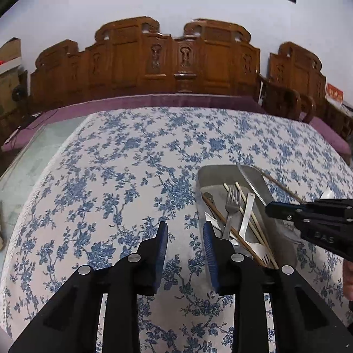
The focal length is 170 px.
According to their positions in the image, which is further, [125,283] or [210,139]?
[210,139]

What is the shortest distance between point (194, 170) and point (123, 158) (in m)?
0.176

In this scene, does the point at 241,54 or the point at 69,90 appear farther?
the point at 69,90

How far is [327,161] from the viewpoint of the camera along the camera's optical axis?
0.418m

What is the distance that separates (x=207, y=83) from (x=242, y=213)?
1.146 meters

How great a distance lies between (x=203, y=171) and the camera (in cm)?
29.5

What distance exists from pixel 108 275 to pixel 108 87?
1383mm

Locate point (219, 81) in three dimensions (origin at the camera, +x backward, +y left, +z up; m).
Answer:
(-1.105, -0.316, 0.734)

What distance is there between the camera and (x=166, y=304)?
17.7 centimetres

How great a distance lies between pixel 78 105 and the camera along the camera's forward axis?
109.4 cm

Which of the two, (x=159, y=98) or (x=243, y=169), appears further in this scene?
(x=159, y=98)

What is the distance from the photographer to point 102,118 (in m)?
0.573

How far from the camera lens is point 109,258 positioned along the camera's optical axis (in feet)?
0.727

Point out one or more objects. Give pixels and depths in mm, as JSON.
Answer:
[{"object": "tray", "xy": [208, 173], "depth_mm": 304}]

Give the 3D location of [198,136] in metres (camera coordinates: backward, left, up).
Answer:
(-0.471, -0.063, 0.116)

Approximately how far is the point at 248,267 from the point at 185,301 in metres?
0.167

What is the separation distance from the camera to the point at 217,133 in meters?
0.486

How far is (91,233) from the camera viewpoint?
251 millimetres
